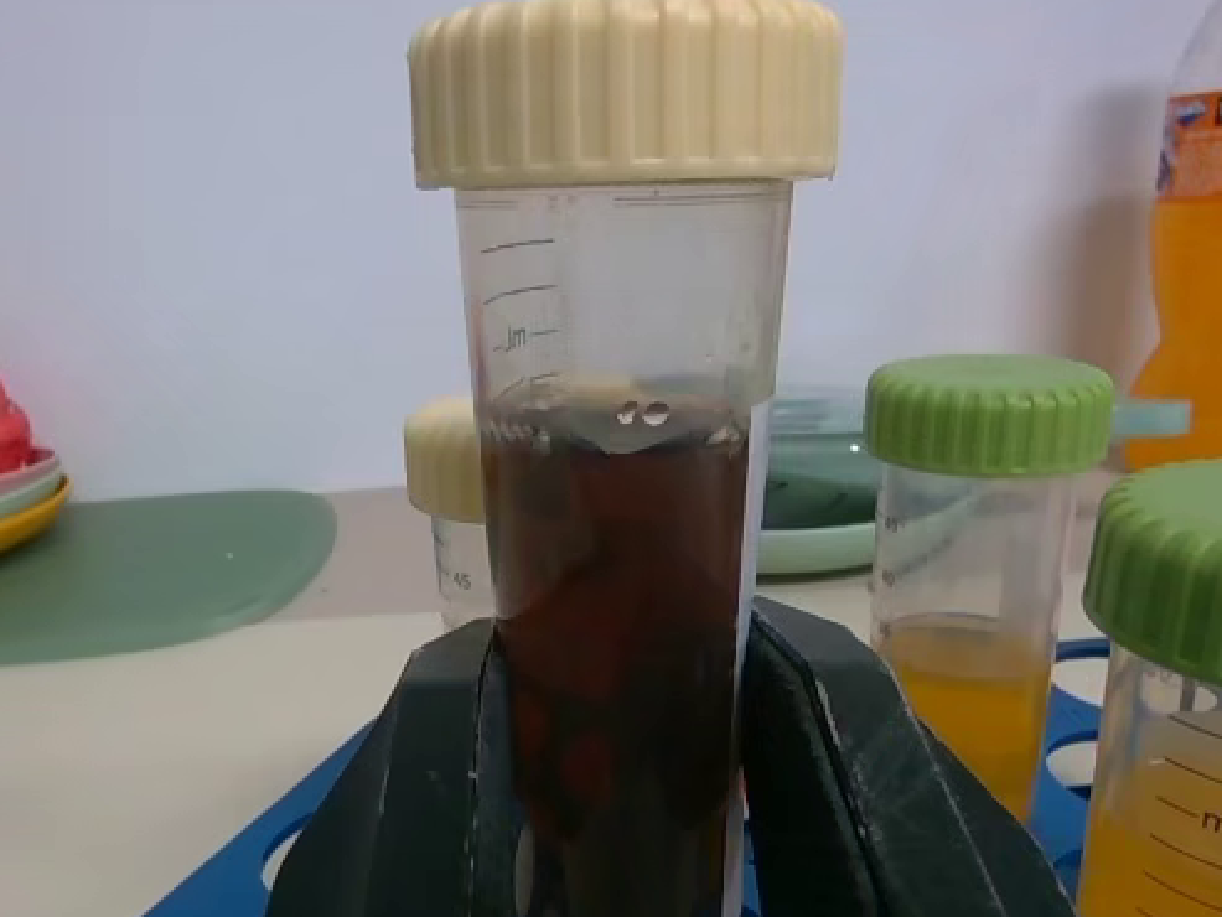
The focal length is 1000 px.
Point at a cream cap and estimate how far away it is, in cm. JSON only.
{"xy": [670, 83], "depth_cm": 6.7}
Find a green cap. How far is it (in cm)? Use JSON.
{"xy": [945, 415], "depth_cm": 13.4}
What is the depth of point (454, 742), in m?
0.074
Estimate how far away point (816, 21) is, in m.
0.069
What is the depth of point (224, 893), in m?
0.147
